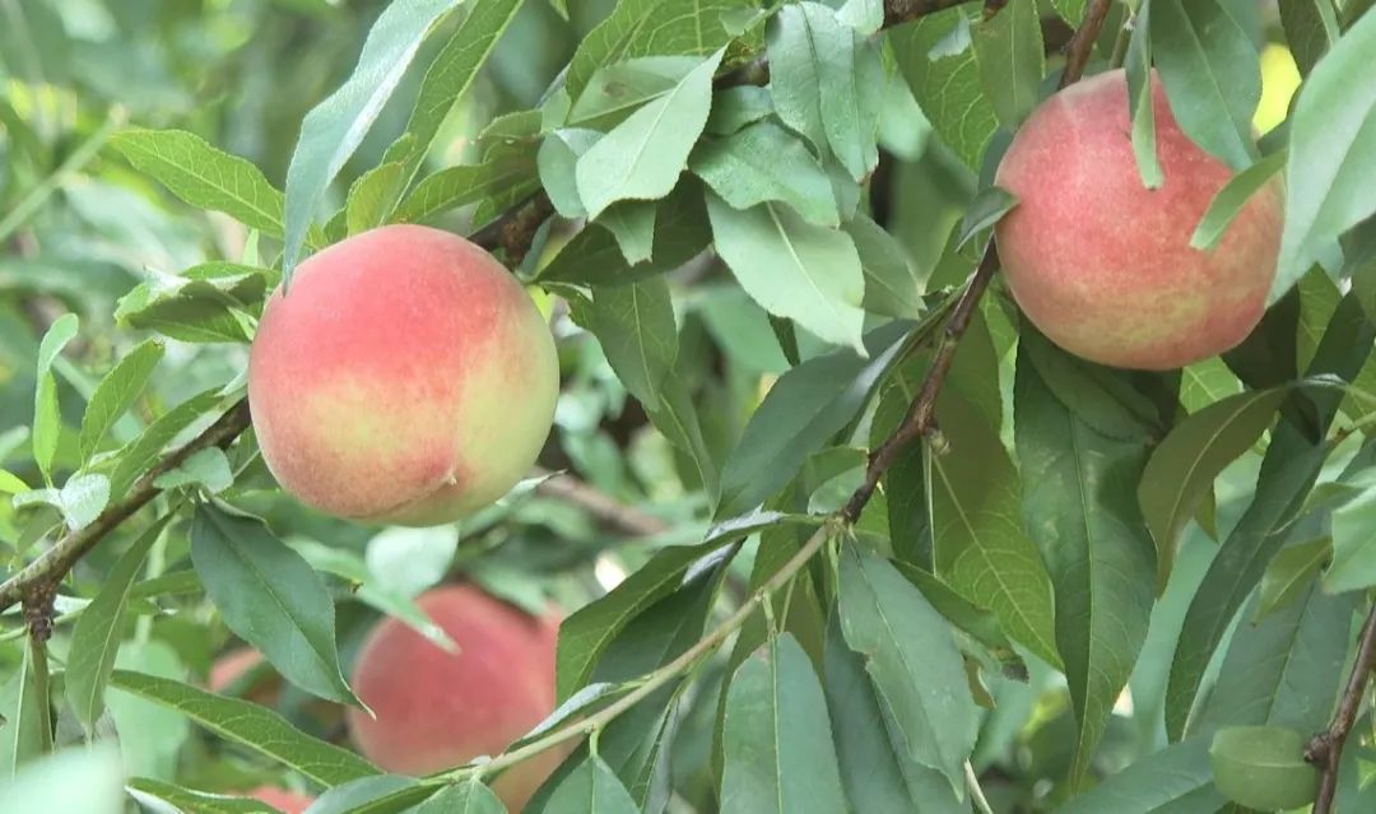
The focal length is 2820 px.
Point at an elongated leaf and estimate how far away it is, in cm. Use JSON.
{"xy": [1084, 548], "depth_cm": 68.7}
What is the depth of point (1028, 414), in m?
0.702
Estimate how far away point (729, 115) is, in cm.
65.5
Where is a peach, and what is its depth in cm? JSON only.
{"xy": [401, 380], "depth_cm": 65.6}
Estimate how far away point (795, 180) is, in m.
0.632
